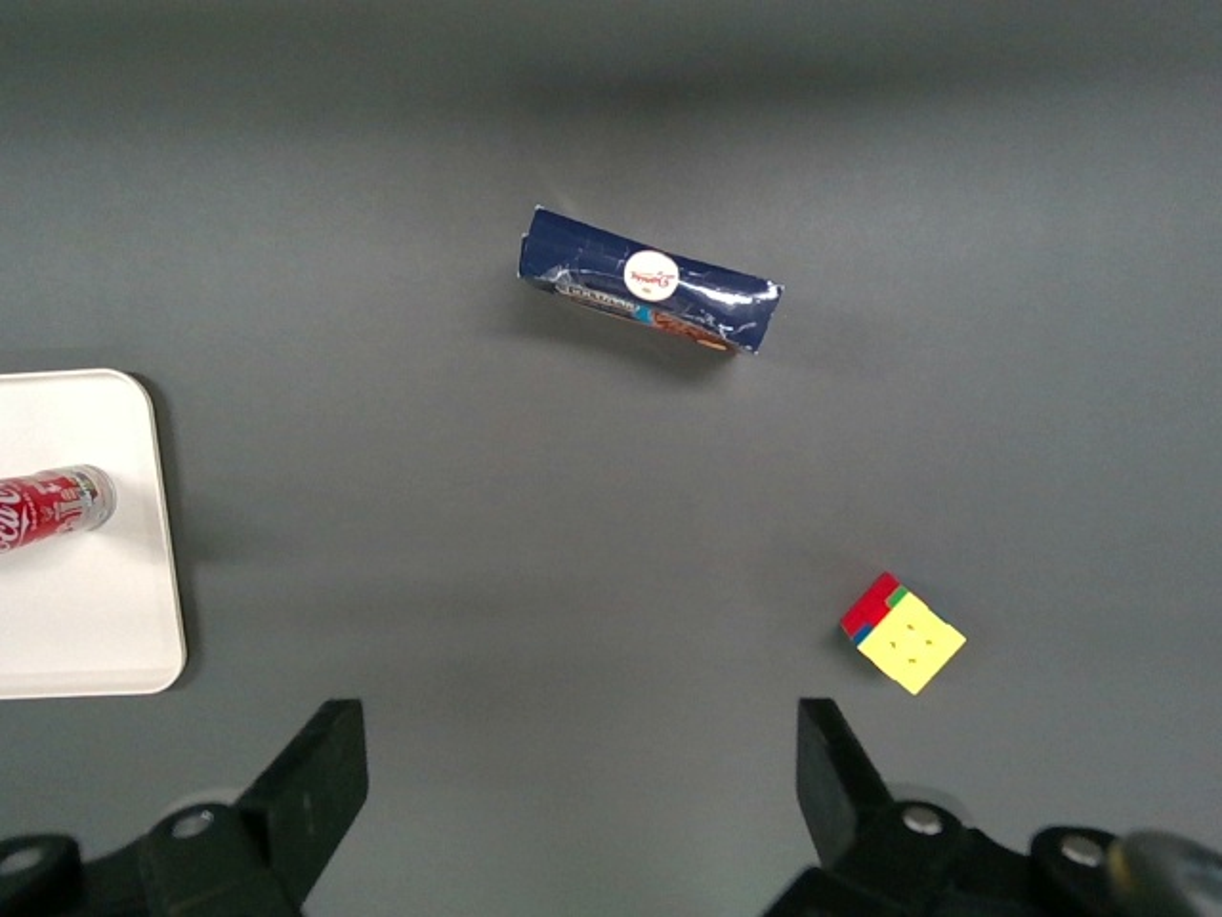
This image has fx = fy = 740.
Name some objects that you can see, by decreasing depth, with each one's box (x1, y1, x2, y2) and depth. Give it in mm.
white tray: [0, 369, 185, 699]; 603 mm
yellow puzzle cube: [850, 577, 966, 695]; 526 mm
red soda can: [0, 464, 115, 554]; 525 mm
dark blue snack box: [517, 208, 783, 353]; 433 mm

